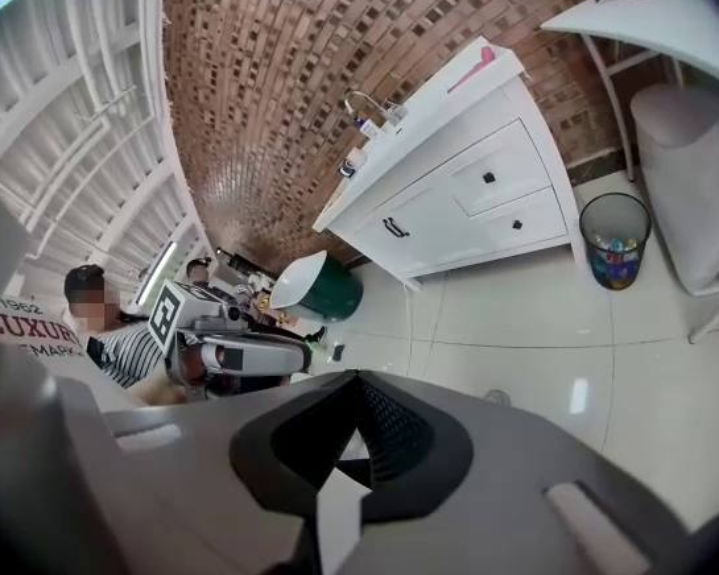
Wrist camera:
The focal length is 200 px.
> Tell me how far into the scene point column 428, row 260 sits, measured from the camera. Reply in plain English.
Point column 428, row 260 lies at roughly 100.8 centimetres from the camera.
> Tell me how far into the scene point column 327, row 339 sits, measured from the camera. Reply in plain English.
Point column 327, row 339 lies at roughly 211.8 centimetres from the camera.
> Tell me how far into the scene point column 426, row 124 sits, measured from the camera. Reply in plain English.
Point column 426, row 124 lies at roughly 39.5 centimetres from the camera.
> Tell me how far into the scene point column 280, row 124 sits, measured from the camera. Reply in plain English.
Point column 280, row 124 lies at roughly 100.3 centimetres from the camera.
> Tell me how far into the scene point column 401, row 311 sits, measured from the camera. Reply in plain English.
Point column 401, row 311 lies at roughly 140.1 centimetres from the camera.
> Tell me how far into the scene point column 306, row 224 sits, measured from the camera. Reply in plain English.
Point column 306, row 224 lies at roughly 200.4 centimetres from the camera.
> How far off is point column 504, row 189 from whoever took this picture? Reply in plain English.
Point column 504, row 189 lies at roughly 49.4 centimetres from the camera.
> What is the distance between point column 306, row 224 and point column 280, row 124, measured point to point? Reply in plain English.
The direct distance between point column 306, row 224 and point column 280, row 124 works out to 107.2 centimetres.
